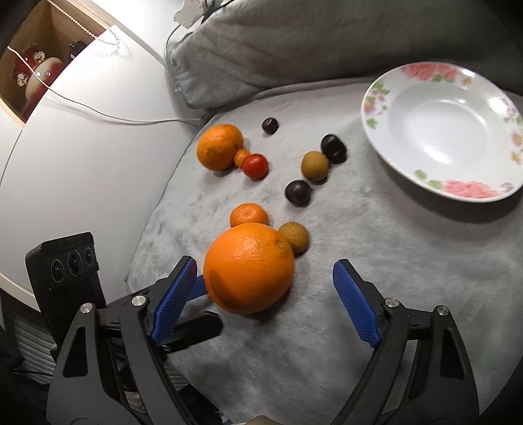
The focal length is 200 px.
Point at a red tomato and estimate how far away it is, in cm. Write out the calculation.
Position in the image: (255, 165)
Edge pixels: (245, 158), (266, 174)
Span in the image = sqrt((266 - 245)^2 + (174 - 158)^2) = 26 px
Real span ≈ 3.1 cm
Distance from the camera = focal length * real span / span in the image = 200 * 3.1 / 26 = 23.8 cm
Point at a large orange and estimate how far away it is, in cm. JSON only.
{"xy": [249, 262], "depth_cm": 12.1}
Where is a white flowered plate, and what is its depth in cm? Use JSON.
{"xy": [405, 108], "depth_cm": 15.0}
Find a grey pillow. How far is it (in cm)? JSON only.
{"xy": [255, 46], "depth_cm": 23.5}
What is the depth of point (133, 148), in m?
0.35
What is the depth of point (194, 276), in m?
0.11
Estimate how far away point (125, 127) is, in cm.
33.1
